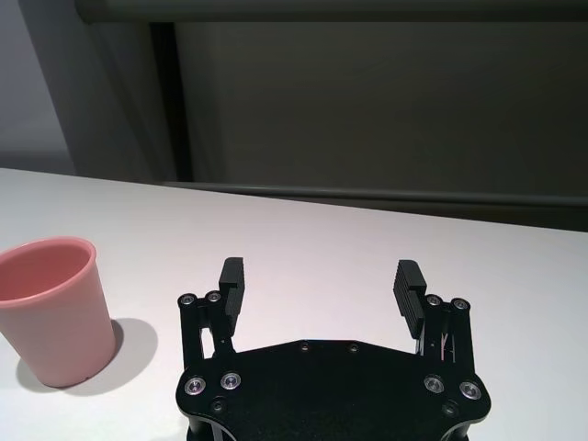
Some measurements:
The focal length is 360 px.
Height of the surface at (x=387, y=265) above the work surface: 0 cm.
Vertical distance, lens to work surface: 22 cm.
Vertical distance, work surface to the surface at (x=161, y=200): 0 cm.
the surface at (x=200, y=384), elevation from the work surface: 13 cm.
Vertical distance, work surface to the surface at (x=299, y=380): 13 cm.
